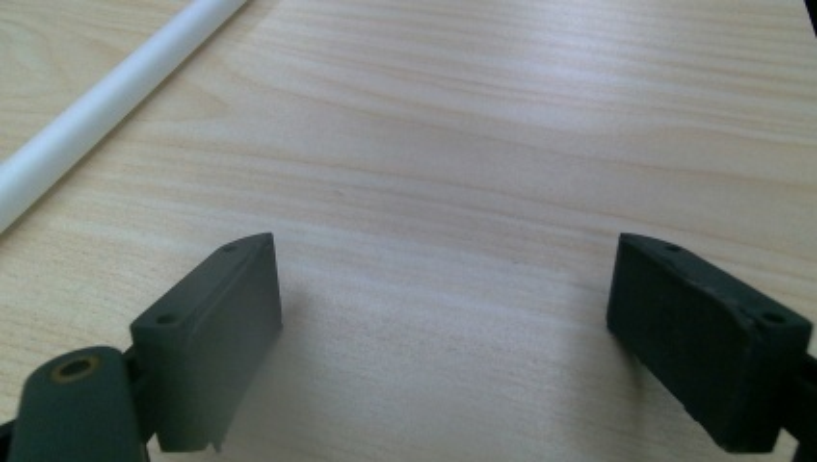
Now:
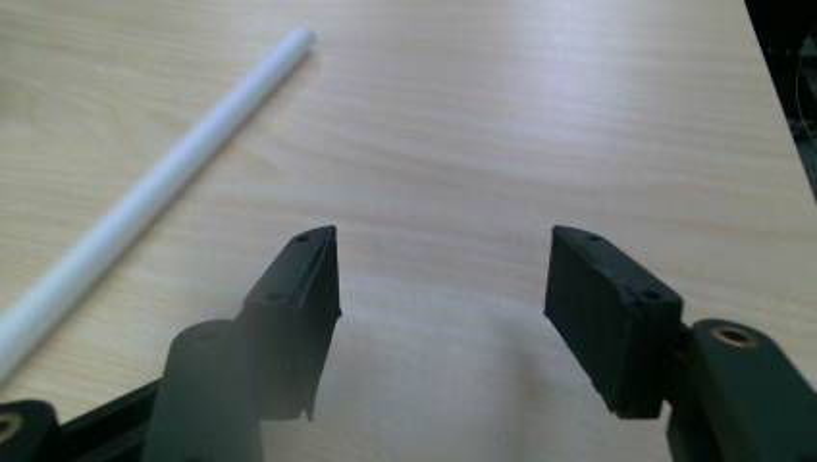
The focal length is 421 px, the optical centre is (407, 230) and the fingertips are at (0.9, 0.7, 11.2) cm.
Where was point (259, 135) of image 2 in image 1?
[210, 68]
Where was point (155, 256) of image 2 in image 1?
[80, 203]
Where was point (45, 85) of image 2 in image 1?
out of view
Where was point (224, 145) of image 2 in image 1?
[168, 79]
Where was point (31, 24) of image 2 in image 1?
out of view
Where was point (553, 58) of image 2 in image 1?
out of view
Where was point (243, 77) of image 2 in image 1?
[191, 4]
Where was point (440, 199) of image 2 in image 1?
[416, 142]
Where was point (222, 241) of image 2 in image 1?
[159, 186]
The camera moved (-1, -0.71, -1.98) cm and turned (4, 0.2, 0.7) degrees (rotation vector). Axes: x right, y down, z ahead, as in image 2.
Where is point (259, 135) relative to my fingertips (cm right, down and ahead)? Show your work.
Match in image 1: (210, 68)
Lens distortion: small
Without the rotation = (210, 68) rotated by (-4, -0.2, -0.7) degrees = (211, 103)
Parallax in x = 211 - 259 = -48 px
Pixels from centre = 211 - 407 = -196 px
Depth = (focal length * move right - pixels from centre * move ahead) / parallax = (421 * (-1) - (-196) * (-1.98)) / (-48) = (-421 - 388.08) / (-48) = -809.08 / (-48) = 16.9 cm
Right of the camera = (x - centre x) * depth / focal length = (259 - 407) * 16.9 / 421 = -5.9 cm
Down from the camera = (y - centre y) * depth / focal length = (135 - 230) * 16.9 / 421 = -3.8 cm
From the fingertips = (right, down, depth) - fingertips = (-5.9, -3.8, 16.9) - (0.9, 0.7, 11.2) = (-6.8, -4.5, 5.7) cm
Between the fingers? no
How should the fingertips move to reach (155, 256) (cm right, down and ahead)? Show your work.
Match in image 1: (80, 203)
Lens distortion: small
Without the rotation = (80, 203) rotated by (-4, -0.2, -0.7) degrees = (78, 236)
Parallax in x = 78 - 155 = -77 px
Pixels from centre = 78 - 407 = -329 px
Depth = (focal length * move right - pixels from centre * move ahead) / parallax = (421 * (-1) - (-329) * (-1.98)) / (-77) = (-421 - 651.42) / (-77) = -1072.42 / (-77) = 13.9 cm
Right of the camera = (x - centre x) * depth / focal length = (155 - 407) * 13.9 / 421 = -8.3 cm
Down from the camera = (y - centre y) * depth / focal length = (256 - 230) * 13.9 / 421 = 0.9 cm
From the fingertips = (right, down, depth) - fingertips = (-8.3, 0.9, 13.9) - (0.9, 0.7, 11.2) = (-9.2, 0.2, 2.7) cm
Between the fingers? no
